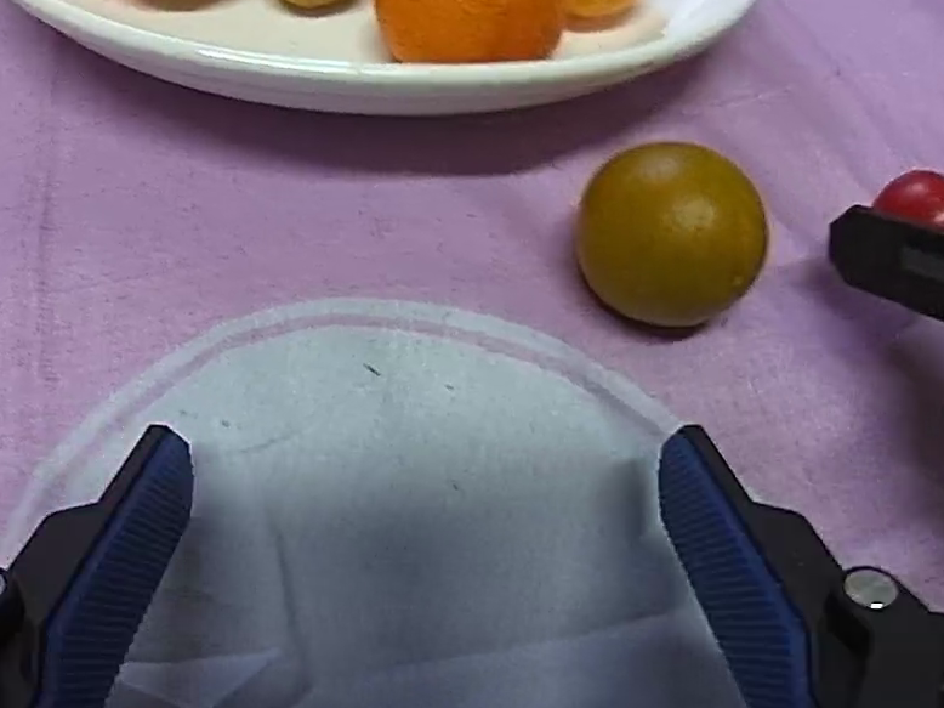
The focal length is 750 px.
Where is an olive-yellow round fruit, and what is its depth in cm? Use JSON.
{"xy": [670, 234], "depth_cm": 13.0}
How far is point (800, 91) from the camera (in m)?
0.208
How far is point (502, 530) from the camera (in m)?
0.125
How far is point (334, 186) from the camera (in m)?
0.163
